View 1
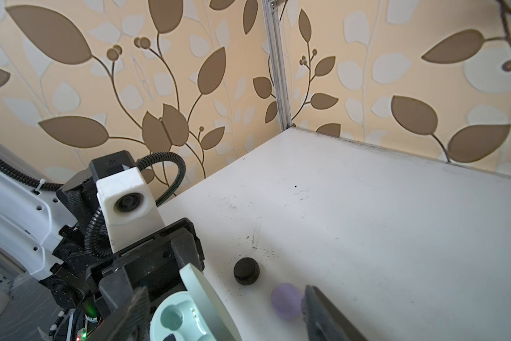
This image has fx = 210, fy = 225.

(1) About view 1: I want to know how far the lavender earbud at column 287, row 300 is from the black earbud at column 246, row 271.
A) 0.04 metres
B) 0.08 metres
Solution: B) 0.08 metres
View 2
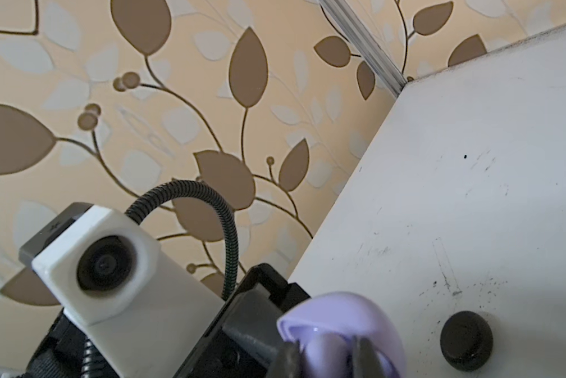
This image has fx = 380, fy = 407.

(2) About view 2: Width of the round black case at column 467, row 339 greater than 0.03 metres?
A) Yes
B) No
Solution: A) Yes
